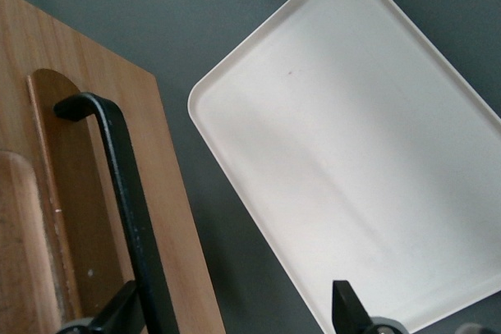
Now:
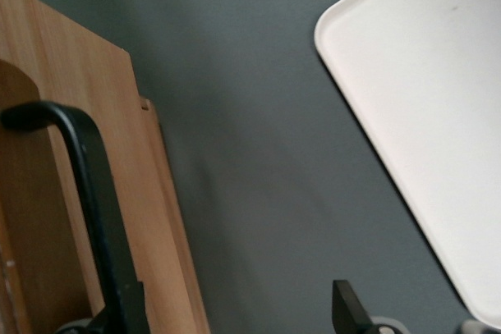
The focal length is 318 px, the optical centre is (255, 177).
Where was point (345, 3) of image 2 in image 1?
[208, 79]
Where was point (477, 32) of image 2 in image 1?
[310, 90]
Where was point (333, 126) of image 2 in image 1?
[209, 179]
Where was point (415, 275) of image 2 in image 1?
[286, 307]
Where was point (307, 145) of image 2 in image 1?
[191, 197]
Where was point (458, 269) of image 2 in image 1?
[320, 301]
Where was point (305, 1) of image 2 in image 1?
[182, 80]
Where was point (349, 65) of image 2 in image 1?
[216, 127]
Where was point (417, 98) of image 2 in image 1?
[270, 150]
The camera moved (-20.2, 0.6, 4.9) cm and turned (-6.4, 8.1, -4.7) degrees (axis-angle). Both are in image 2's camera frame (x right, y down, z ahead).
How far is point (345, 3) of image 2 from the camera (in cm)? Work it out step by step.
In image 1: (208, 79)
Lens distortion: small
With the camera's turn undone = (208, 79) rotated by (6.4, -8.1, 4.7) degrees = (168, 29)
Disparity in x = 168 - 345 = -177 px
Pixels from centre = 168 - 255 = -87 px
Depth = (focal length · move right - pixels from centre · move ahead) / disparity = (318 · (-20.2) - (-87) · 4.9) / (-177) = (-6423.6 - (-426.3)) / (-177) = -5997.3 / (-177) = 33.9 cm
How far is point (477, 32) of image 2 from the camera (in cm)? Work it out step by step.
In image 1: (310, 90)
Lens distortion: small
With the camera's turn undone = (310, 90) rotated by (6.4, -8.1, 4.7) degrees = (274, 55)
Disparity in x = 274 - 477 = -203 px
Pixels from centre = 274 - 255 = 19 px
Depth = (focal length · move right - pixels from centre · move ahead) / disparity = (318 · (-20.2) - 19 · 4.9) / (-203) = (-6423.6 - 93.1) / (-203) = -6516.7 / (-203) = 32.1 cm
